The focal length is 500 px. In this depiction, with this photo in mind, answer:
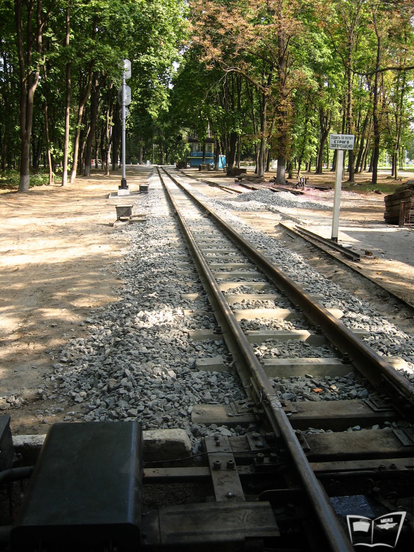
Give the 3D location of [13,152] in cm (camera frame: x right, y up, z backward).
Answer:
(-1754, 1120, -4519)

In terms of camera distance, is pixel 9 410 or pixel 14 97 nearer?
pixel 9 410

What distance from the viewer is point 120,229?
12.8 meters

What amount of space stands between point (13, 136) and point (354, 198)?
30659 millimetres

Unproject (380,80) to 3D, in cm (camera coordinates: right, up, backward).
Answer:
(1160, 1312, -3344)

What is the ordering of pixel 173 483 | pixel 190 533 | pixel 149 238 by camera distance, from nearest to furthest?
pixel 190 533 → pixel 173 483 → pixel 149 238

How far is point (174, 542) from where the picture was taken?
2207 millimetres

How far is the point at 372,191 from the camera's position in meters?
28.5

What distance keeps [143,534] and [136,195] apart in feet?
72.5

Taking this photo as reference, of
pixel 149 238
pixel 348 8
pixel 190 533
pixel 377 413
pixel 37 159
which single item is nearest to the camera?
pixel 190 533

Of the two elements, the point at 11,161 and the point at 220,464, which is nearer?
the point at 220,464

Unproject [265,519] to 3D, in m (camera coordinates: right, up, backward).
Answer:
(0.28, -1.17, -2.39)

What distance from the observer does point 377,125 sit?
30.3 meters

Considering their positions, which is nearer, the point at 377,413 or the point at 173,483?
the point at 173,483

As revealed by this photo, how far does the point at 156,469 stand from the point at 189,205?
1595 cm

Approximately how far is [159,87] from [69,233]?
33244mm

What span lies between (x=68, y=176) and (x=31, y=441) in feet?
120

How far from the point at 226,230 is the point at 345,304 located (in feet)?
19.2

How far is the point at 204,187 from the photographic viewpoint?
30.2 m

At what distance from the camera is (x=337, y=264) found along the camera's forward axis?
343 inches

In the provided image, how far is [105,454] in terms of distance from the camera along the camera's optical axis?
7.59 feet

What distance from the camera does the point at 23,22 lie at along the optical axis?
25.9 m

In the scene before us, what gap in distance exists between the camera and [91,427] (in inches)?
98.6
